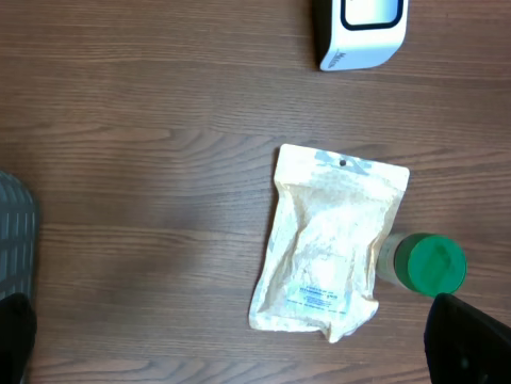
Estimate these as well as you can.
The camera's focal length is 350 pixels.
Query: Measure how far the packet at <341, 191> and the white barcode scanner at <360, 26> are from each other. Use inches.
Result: 7.4
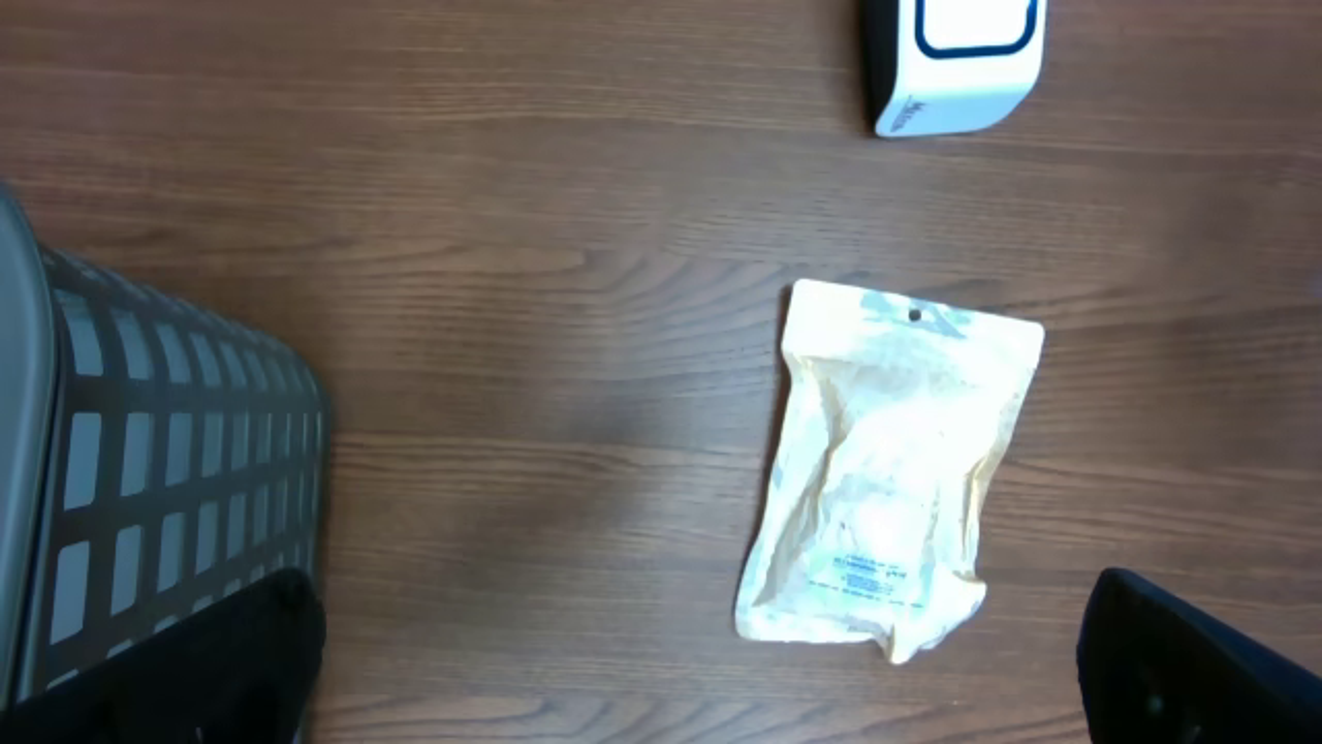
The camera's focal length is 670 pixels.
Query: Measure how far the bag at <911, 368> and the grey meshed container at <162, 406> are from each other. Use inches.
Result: 15.0
